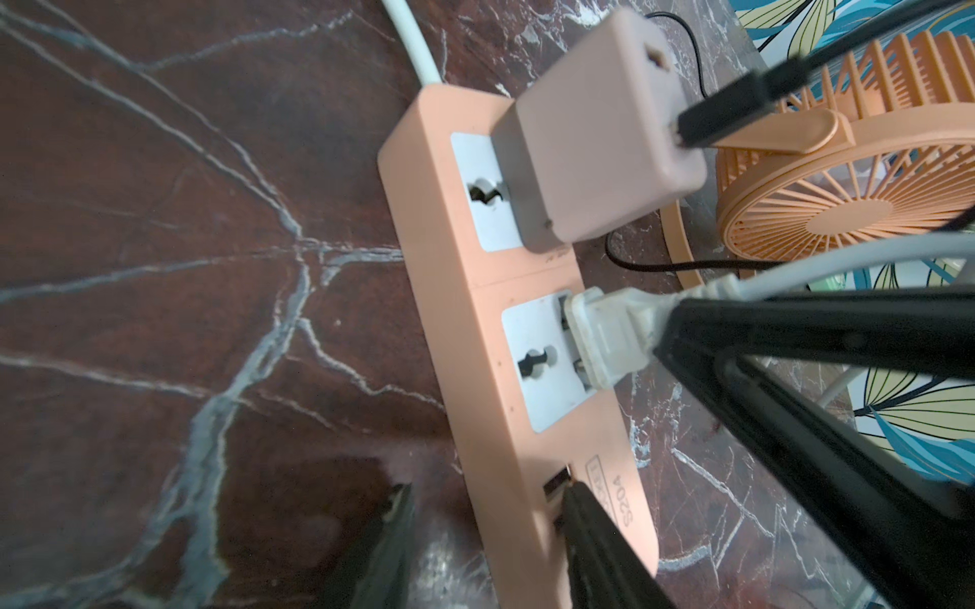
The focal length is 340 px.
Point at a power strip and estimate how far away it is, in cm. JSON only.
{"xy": [540, 432], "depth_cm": 9.6}
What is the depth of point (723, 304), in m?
0.077
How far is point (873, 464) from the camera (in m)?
0.069
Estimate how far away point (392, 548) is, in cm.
7.4
